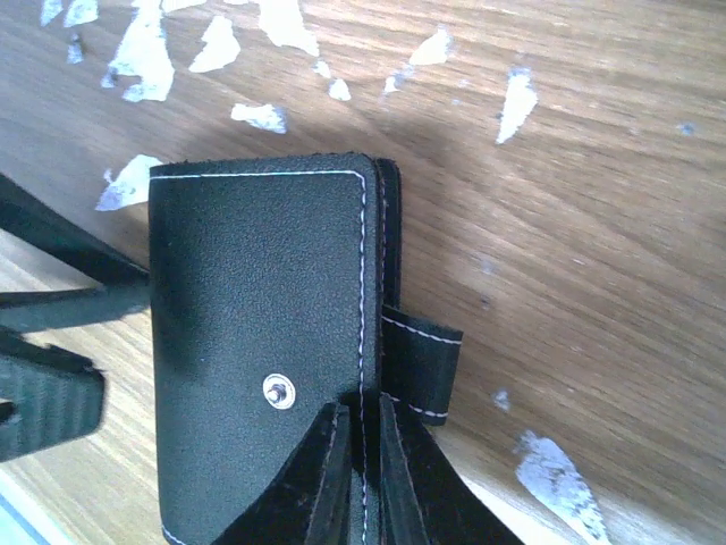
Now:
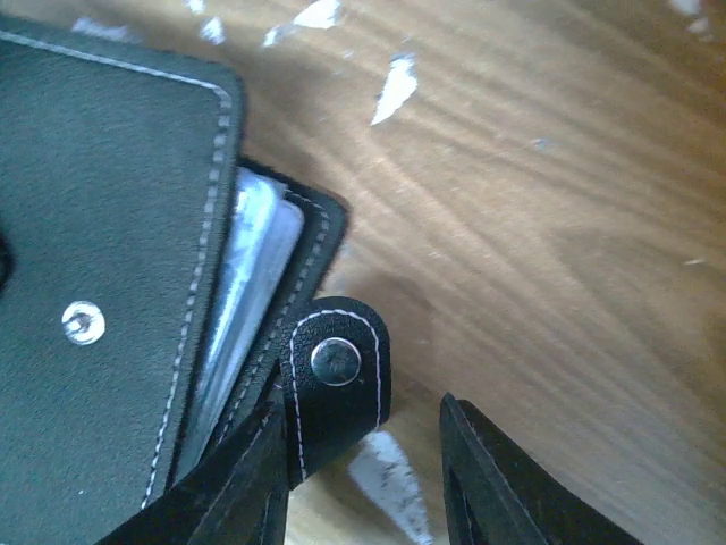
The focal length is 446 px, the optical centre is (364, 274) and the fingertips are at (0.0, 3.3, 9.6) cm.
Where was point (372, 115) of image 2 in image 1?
[496, 135]
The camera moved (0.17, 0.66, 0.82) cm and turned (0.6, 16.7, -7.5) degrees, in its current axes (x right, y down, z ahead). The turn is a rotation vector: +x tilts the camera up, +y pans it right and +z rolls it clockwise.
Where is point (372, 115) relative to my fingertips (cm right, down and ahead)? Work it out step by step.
Match in image 1: (496, 135)
Lens distortion: small
Corrected for the turn = (496, 135) rotated by (-0.6, -16.7, 7.5) degrees = (378, 156)
Shift in y = 156 - 115 = 41 px
Pixels from centre = 156 - 274 = -118 px
Depth = (focal length × move down - pixels from centre × move ahead) / shift = (446 × 0.66 - (-118) × 0.82) / 41 = (294.36 - (-96.76)) / 41 = 391.12 / 41 = 9.5 cm
Right of the camera = (x - centre x) × depth / focal length = (372 - 364) × 9.5 / 446 = 0.2 cm
Down from the camera = (y - centre y) × depth / focal length = (115 - 274) × 9.5 / 446 = -3.4 cm
From the fingertips = (right, down, depth) - fingertips = (0.2, -3.4, 9.5) - (0.0, 3.3, 9.6) = (0.2, -6.7, -0.1) cm
Would closing now pinch that exact spot? no
